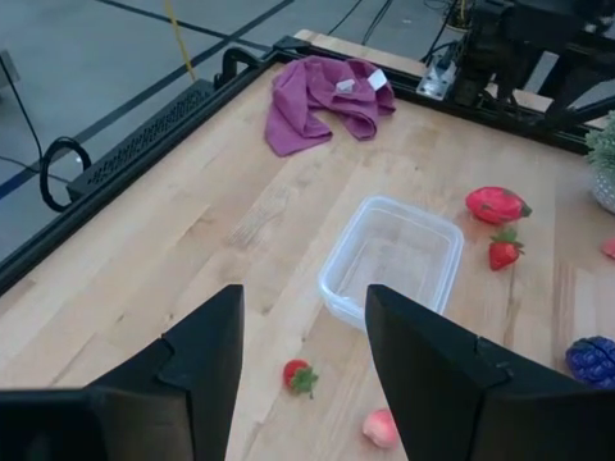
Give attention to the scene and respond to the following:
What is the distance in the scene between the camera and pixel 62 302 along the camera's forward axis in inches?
16.02

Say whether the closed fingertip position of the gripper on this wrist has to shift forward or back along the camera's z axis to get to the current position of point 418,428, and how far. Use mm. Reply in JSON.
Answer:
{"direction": "back", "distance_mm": 30}

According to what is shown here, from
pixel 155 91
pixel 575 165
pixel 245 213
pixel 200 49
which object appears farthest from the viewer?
pixel 200 49

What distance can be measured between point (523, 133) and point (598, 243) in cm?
24.2

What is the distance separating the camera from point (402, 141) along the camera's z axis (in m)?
0.686

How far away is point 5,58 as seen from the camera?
196.3cm

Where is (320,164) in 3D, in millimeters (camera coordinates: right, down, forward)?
(18, -97, 618)

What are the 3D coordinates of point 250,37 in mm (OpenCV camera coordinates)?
(-387, -1295, 2761)

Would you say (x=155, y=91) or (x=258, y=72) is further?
(x=155, y=91)

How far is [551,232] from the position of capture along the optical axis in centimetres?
58.3

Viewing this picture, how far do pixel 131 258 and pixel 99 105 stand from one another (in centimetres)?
196.0

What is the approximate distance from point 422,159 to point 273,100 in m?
0.259

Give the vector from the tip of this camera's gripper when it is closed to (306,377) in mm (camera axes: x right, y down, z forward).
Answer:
(-2, 115, 271)

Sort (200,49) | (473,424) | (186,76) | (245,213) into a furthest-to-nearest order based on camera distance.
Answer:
(200,49)
(186,76)
(245,213)
(473,424)

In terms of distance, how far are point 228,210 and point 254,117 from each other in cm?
22.0

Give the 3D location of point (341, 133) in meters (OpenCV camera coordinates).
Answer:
(0.053, -0.156, 0.679)

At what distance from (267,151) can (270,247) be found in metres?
0.188

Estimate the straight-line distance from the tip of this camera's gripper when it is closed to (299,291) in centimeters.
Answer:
35.4

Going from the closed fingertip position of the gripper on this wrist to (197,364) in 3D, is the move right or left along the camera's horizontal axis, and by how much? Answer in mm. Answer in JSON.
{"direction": "left", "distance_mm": 17}

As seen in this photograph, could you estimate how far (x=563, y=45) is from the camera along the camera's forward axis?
401 millimetres

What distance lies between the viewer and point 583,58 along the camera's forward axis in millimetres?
403

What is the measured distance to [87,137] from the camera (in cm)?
189.6

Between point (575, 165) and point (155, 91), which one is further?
point (155, 91)

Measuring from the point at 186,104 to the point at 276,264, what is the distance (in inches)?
31.09

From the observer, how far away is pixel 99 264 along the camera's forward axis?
445mm

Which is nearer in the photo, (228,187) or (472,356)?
(472,356)

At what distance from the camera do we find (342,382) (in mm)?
398
